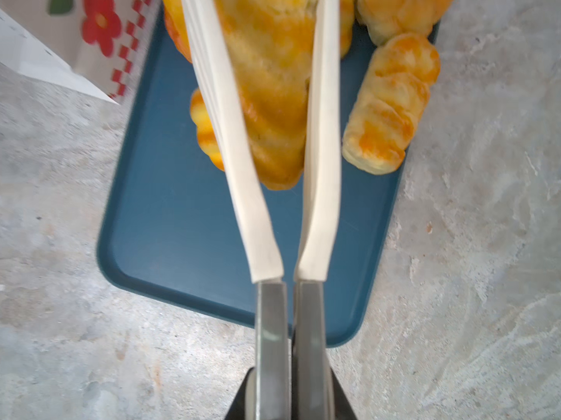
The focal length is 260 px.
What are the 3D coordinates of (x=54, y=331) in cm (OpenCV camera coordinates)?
(-23.1, 11.6, 25.7)

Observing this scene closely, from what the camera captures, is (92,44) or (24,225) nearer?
(92,44)

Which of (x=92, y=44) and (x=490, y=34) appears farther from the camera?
(x=490, y=34)

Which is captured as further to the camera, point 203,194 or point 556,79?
point 556,79

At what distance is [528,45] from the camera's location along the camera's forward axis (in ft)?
0.94

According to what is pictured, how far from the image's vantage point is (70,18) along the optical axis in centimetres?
21.4

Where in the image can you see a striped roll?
(271, 86)

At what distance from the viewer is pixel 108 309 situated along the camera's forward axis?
25.9 cm

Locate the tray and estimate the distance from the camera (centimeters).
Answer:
(175, 225), 26.2 centimeters

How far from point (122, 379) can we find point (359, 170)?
0.31m

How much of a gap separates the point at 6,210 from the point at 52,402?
0.19 metres

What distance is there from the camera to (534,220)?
0.27m

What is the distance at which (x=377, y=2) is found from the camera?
241mm

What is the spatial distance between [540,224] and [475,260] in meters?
0.08

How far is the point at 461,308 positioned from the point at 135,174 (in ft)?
1.18

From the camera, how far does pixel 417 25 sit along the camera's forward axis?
245mm

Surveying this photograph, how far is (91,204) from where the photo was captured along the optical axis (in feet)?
0.88

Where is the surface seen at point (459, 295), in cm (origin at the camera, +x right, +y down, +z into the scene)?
(18.8, 8.5, 26.2)

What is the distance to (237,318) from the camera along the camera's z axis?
0.25m
